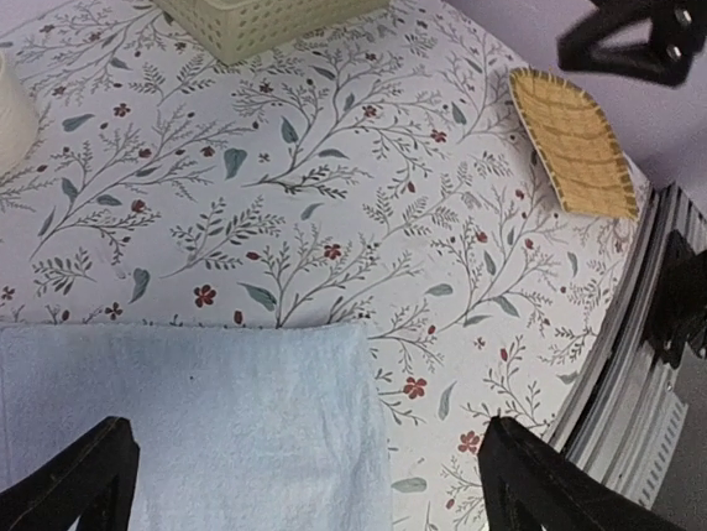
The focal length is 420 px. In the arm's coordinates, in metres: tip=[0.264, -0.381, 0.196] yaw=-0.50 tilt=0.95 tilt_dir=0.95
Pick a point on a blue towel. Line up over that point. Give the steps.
Blue towel: pixel (260, 431)
Spot straight below the gripper: (262, 443)
Offset right in the picture ~ -0.002 m
Offset up in the picture ~ 0.008 m
Picture right, in the arm's axes = (cos(yaw), sin(yaw)) = (cos(-0.50), sin(-0.50)) = (0.878, -0.479)
Picture up, in the arm's axes = (-sin(yaw), cos(yaw)) = (0.479, 0.878)
Move = offset right * picture right + offset up * picture up = -0.002 * (0.878, -0.479) + 0.008 * (0.479, 0.878) = (0.002, 0.008) m
Goal = tip + move = (0.264, -0.381) + (0.002, 0.008) = (0.266, -0.373) m
Distance to move = sqrt(0.002**2 + 0.008**2) = 0.008 m
Lined up before moving (within 0.02 m)? 0.008 < 0.02, so yes
